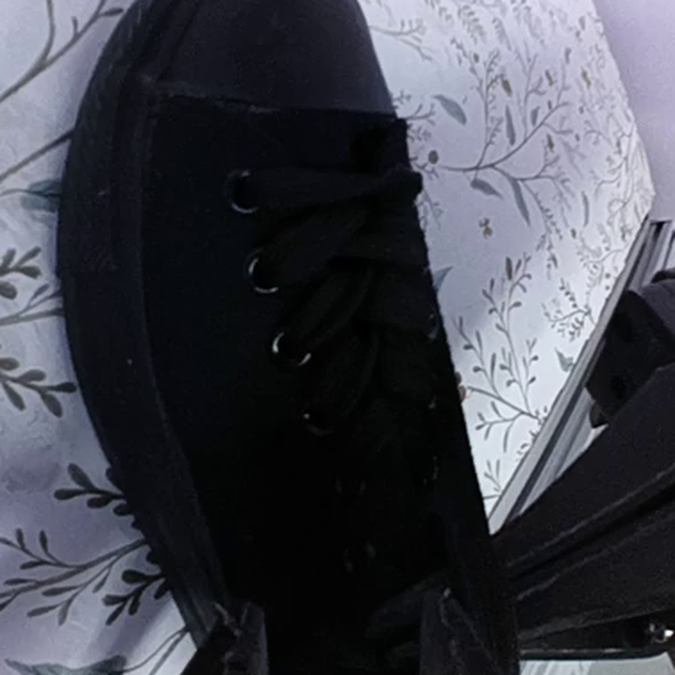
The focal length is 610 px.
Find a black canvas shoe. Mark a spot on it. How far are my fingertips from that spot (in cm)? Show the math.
Where the fingertips would meet: pixel (344, 623), depth ≈ 9.4 cm
Black canvas shoe: pixel (259, 345), depth ≈ 11.7 cm
Forward = object depth - fingertip depth = 11.7 - 9.4 = 2.3 cm
Right of the fingertips ≈ -1.6 cm
Down from the fingertips ≈ -4.6 cm
Distance = sqrt(forward^2 + right^2 + down^2) = sqrt(2.3^2 + (-1.6)^2 + (-4.6)^2) = 5.4 cm
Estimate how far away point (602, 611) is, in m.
0.091
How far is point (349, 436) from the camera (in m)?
0.120
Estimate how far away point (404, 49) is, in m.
0.235
